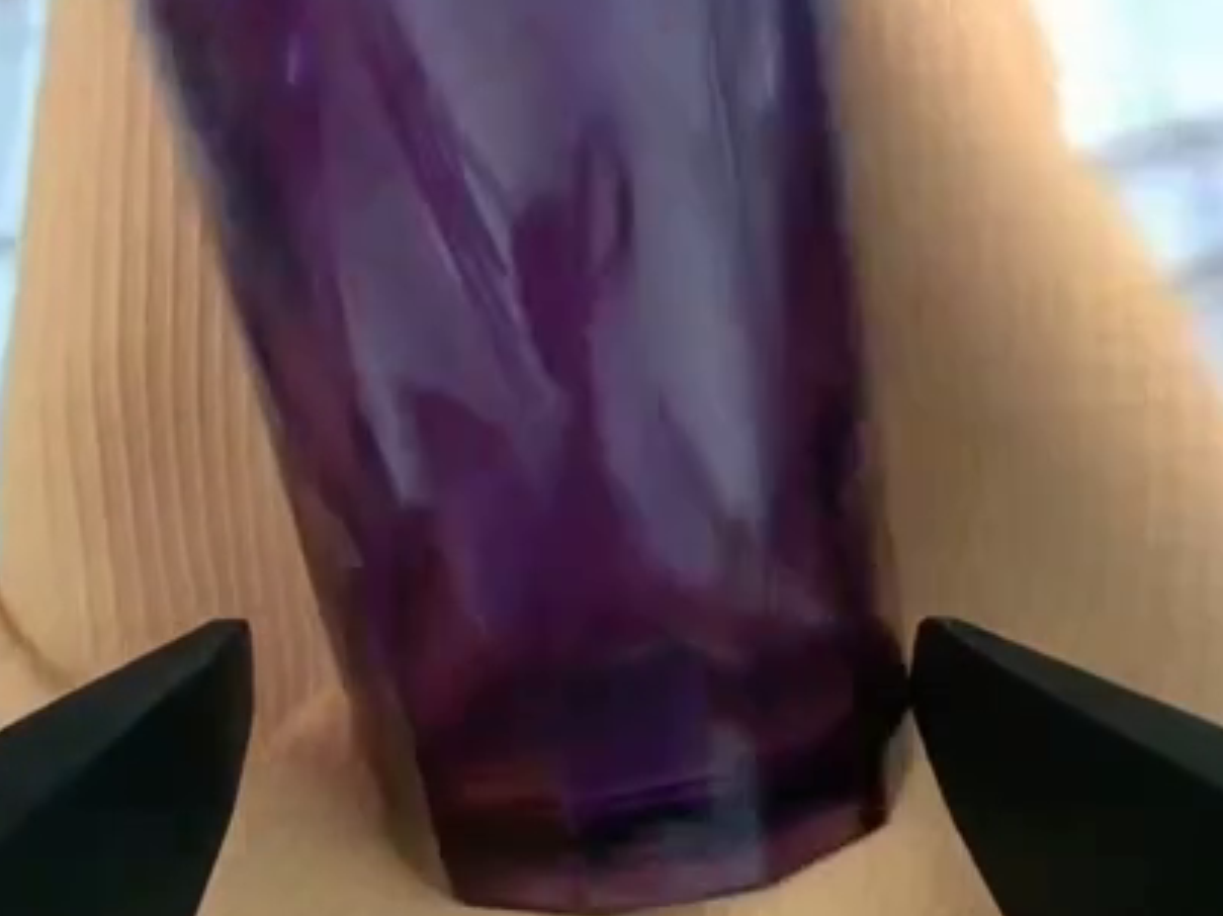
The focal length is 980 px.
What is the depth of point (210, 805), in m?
0.093
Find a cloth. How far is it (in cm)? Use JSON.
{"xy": [1090, 511], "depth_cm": 11.1}
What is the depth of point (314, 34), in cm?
8.9
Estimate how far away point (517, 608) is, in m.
0.097
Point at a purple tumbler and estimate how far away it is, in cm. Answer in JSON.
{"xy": [508, 119], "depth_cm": 8.8}
